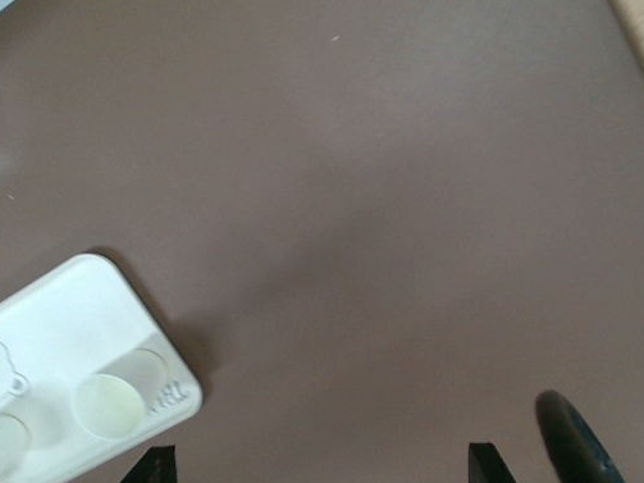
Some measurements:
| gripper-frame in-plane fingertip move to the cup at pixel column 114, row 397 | left 22.9 centimetres / down 10.6 centimetres |
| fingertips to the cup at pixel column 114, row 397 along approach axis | 32.5 centimetres |
